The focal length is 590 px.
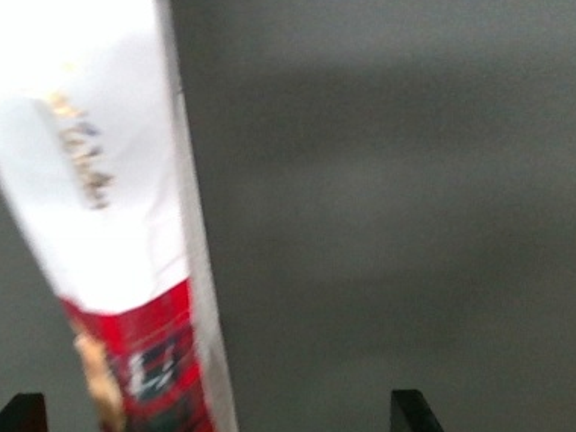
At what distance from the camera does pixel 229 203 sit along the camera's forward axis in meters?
0.208

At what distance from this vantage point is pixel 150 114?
0.099 m

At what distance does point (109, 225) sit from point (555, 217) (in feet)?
0.592

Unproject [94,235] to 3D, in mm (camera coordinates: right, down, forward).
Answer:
(-35, 4, 105)

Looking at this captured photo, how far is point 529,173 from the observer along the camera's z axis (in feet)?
0.712

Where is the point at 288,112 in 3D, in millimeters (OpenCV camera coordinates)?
(0, -34, 196)

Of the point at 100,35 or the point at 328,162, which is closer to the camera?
the point at 100,35

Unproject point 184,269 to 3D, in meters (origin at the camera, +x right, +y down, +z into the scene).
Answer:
(-0.020, 0.010, 0.114)

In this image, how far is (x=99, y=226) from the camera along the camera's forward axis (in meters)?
0.104

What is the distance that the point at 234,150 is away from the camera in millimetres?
199

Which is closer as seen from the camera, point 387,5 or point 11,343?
point 387,5

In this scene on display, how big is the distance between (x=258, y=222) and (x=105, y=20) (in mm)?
128

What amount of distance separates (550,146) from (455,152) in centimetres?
3.5

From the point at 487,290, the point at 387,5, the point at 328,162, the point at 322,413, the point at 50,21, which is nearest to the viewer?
the point at 50,21

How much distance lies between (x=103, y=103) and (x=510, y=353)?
216 millimetres

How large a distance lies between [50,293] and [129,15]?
15.4 cm

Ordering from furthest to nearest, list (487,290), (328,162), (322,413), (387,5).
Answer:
(322,413) > (487,290) > (328,162) > (387,5)

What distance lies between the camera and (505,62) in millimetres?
197

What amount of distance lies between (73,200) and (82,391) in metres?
0.163

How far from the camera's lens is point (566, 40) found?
196mm

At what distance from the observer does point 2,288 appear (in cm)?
21.3

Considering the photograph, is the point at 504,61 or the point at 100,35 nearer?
the point at 100,35

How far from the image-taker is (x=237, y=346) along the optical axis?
0.237 metres
